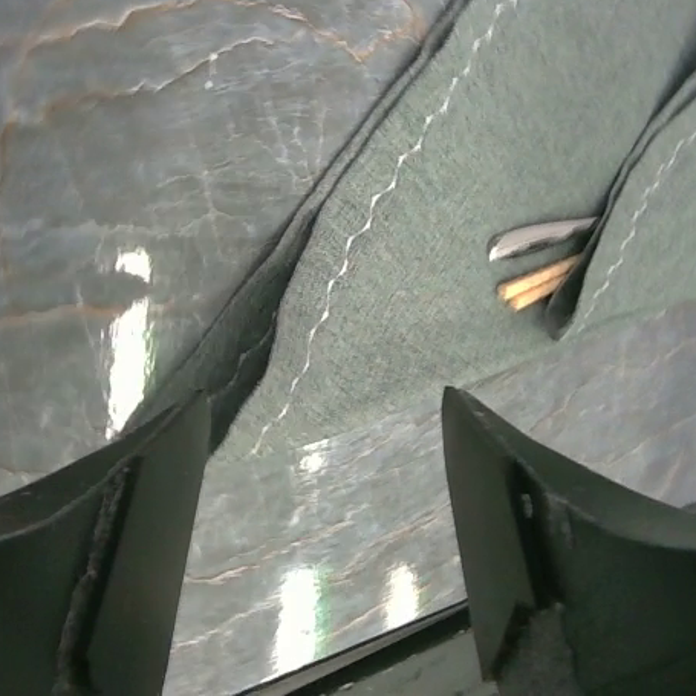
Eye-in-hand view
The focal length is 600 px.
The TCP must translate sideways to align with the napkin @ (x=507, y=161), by 95mm to the right.
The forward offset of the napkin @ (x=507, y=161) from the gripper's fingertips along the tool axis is 188mm.
